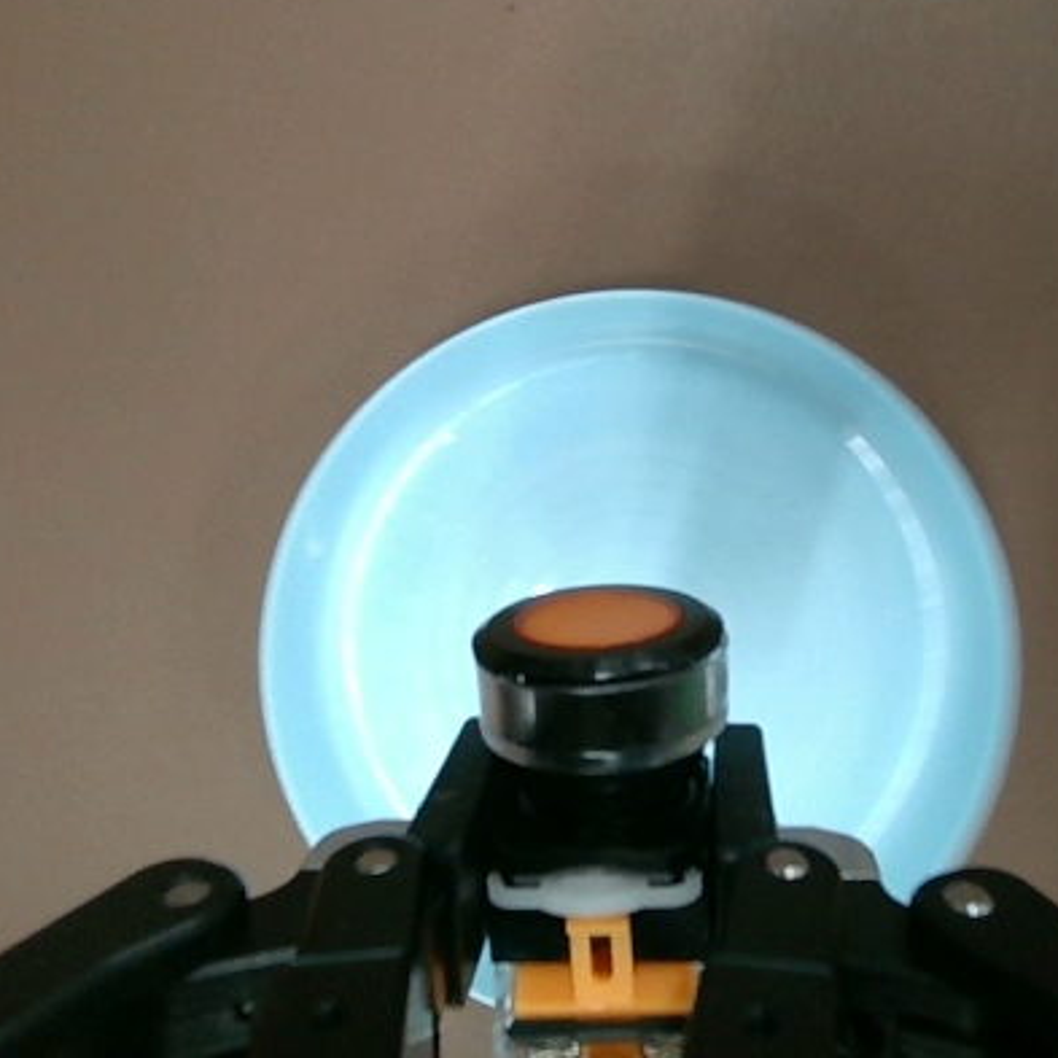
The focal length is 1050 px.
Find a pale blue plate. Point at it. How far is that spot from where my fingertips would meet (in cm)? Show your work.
Where the fingertips would meet: at (607, 817), depth ≈ 16.4 cm
Pale blue plate: at (693, 445), depth ≈ 26.5 cm
Forward = object depth - fingertip depth = 26.5 - 16.4 = 10.1 cm
Right of the fingertips ≈ 1.5 cm
Down from the fingertips ≈ -5.7 cm
Straight-line distance = sqrt(forward^2 + right^2 + down^2) = sqrt(10.1^2 + 1.5^2 + (-5.7)^2) = 11.7 cm
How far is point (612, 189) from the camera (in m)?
0.271
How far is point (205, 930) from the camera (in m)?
0.105
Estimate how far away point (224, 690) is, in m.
0.274
